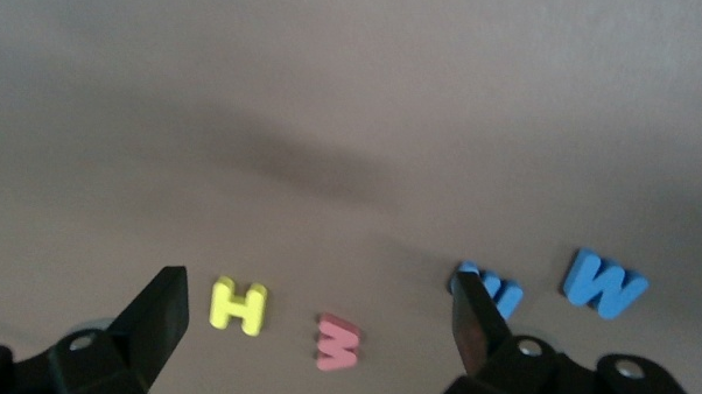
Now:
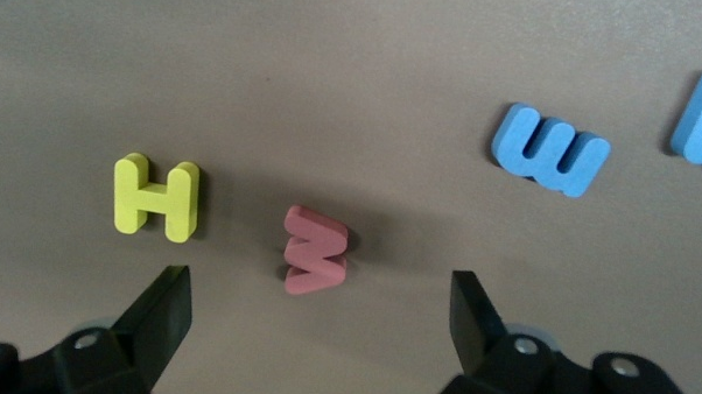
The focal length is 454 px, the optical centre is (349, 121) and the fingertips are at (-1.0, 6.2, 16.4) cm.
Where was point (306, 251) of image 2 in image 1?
[332, 343]
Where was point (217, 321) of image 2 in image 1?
[271, 385]
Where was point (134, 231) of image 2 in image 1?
[224, 327]
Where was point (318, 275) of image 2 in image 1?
[339, 359]
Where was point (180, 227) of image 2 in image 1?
[253, 326]
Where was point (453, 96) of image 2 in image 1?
[423, 255]
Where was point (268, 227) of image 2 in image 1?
[308, 328]
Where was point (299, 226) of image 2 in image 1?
[328, 328]
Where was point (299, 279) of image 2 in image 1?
[326, 360]
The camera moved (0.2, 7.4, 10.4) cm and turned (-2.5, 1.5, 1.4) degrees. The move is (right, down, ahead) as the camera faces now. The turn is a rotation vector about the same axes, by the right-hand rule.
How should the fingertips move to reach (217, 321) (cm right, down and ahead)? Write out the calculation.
Same point in image 1: (271, 385)
Lens distortion: small
Without the rotation = (271, 385) rotated by (2.5, -1.5, -1.4) degrees = (267, 362)
Parallax in x = 267 − 217 = 50 px
Pixels from centre = 267 − 349 = -82 px
Depth = (focal length × move right − pixels from centre × move ahead) ÷ parallax = (454 × 0.2 − (-82) × 10.4) ÷ 50 = (90.8 − (-852.8)) ÷ 50 = 943.6 ÷ 50 = 18.9 cm
Right of the camera = (x − centre x) × depth ÷ focal length = (217 − 349) × 18.9 ÷ 454 = -5.5 cm
Down from the camera = (y − centre y) × depth ÷ focal length = (321 − 121) × 18.9 ÷ 454 = 8.3 cm
Offset = (right, down, depth) − fingertips = (-5.5, 8.3, 18.9) − (-1.0, 6.2, 16.4) = (-4.5, 2.1, 2.5) cm
Between the fingers? no
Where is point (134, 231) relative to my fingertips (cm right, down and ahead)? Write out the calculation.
Same point in image 1: (224, 327)
Lens distortion: small
Without the rotation = (224, 327) rotated by (2.5, -1.5, -1.4) degrees = (218, 308)
Parallax in x = 218 − 134 = 84 px
Pixels from centre = 218 − 349 = -131 px
Depth = (focal length × move right − pixels from centre × move ahead) ÷ parallax = (454 × 0.2 − (-131) × 10.4) ÷ 84 = (90.8 − (-1362.4)) ÷ 84 = 1453.2 ÷ 84 = 17.3 cm
Right of the camera = (x − centre x) × depth ÷ focal length = (134 − 349) × 17.3 ÷ 454 = -8.2 cm
Down from the camera = (y − centre y) × depth ÷ focal length = (231 − 121) × 17.3 ÷ 454 = 4.2 cm
Offset = (right, down, depth) − fingertips = (-8.2, 4.2, 17.3) − (-1.0, 6.2, 16.4) = (-7.2, -2.0, 0.9) cm
Between the fingers? no
